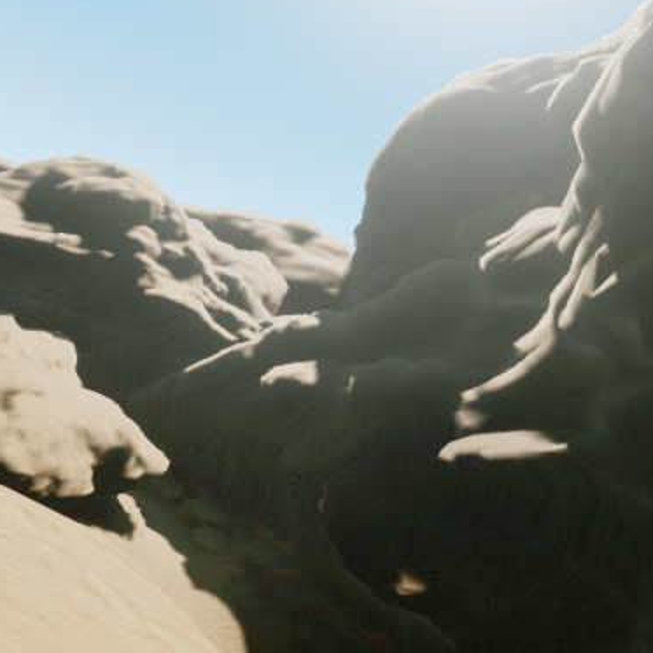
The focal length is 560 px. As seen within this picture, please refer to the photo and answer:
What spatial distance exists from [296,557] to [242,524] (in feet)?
24.8

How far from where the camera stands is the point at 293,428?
137ft

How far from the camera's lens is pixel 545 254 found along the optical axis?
33.3m

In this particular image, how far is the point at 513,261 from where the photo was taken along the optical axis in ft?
116

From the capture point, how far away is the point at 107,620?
6918 mm

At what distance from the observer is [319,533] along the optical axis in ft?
112

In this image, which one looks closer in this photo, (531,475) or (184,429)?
(531,475)

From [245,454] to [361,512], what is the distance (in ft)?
54.4

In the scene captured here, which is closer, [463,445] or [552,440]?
[552,440]

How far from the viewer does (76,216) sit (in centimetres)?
4604

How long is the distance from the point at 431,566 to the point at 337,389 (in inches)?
681

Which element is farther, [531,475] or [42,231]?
[42,231]

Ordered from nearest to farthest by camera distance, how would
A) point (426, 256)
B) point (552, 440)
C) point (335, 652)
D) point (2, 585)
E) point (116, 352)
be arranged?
point (2, 585), point (552, 440), point (335, 652), point (116, 352), point (426, 256)

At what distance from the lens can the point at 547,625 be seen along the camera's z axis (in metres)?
20.5

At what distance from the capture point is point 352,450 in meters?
34.8

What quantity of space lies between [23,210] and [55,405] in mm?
22790

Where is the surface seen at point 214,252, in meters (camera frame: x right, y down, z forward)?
(-15.47, -9.94, 74.11)

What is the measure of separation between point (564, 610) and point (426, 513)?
7096 mm

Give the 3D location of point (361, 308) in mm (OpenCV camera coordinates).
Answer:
(2688, -1536, 49636)

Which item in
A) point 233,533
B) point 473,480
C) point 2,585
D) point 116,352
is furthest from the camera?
point 116,352

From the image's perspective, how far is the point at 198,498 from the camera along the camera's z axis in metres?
44.8

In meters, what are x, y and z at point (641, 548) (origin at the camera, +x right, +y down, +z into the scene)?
(9.52, 6.87, 19.11)

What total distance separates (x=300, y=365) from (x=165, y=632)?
38776mm
